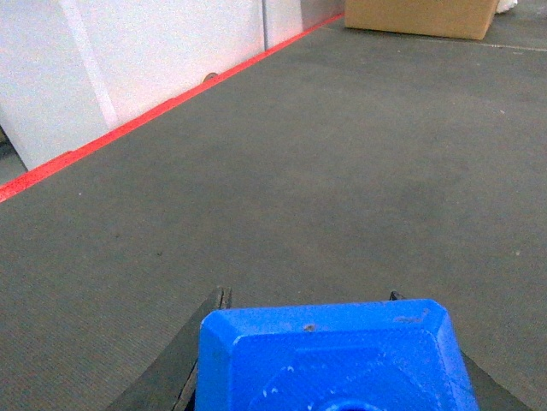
Operator: Compute the depth of pixel column 358, row 170 in camera coordinates. Give it in centimetres.
Robot: 53.0 cm
Operator: Distance of pixel column 127, row 175 from the lens? Give it in centimetres.
Robot: 54.1 cm
Operator: What is the distance between pixel column 358, row 170 and pixel column 127, row 175, measured point to point? Give it in centimetres.
Robot: 36.3 cm
Operator: Guess how far pixel column 291, row 155 is from the lens. Give it in centimetres.
Robot: 57.2 cm
Operator: From the camera, how far is pixel column 299, row 365? Give it in centimetres.
Robot: 5.8 cm
Operator: What's the range from the camera to pixel column 253, row 67? Give it in centimetres.
Robot: 94.5 cm
Operator: What is the depth value of pixel column 85, row 244? Give it in centimetres.
Robot: 42.0 cm
Operator: How far is it from pixel column 454, row 66 over to pixel column 299, row 365? Give it in centimetres.
Robot: 104.2 cm
